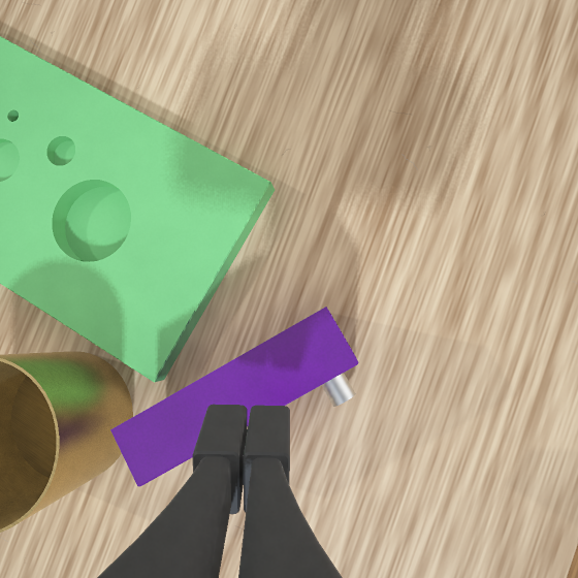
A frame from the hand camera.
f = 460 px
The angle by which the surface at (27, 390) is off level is 0°.
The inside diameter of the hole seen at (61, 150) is 1.5 cm.
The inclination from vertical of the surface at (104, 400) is 1°.
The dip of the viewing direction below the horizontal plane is 81°.
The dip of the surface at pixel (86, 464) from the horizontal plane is 89°.
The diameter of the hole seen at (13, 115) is 0.6 cm.
